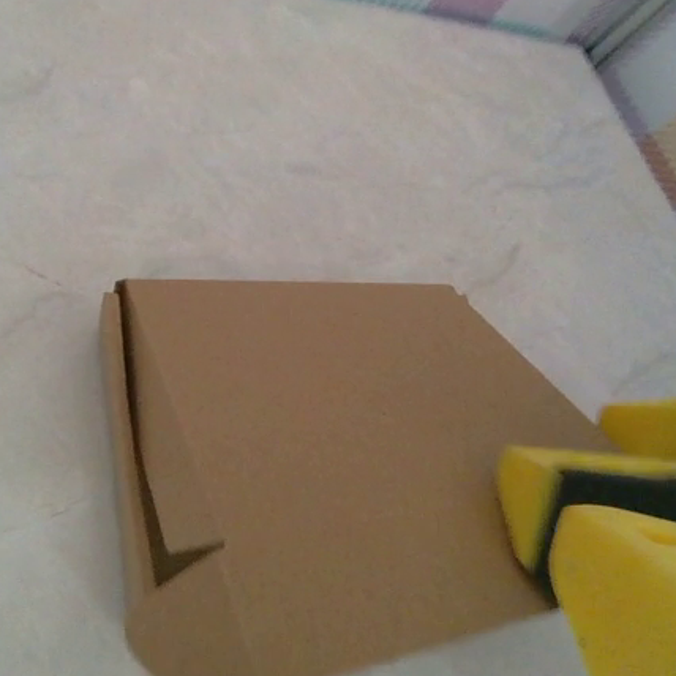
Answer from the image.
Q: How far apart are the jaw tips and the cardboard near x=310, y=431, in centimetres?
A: About 13.2 centimetres from the cardboard near x=310, y=431.
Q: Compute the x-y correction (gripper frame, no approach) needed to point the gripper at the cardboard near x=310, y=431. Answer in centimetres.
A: Go 1.8 centimetres to the right and 6.6 centimetres down.
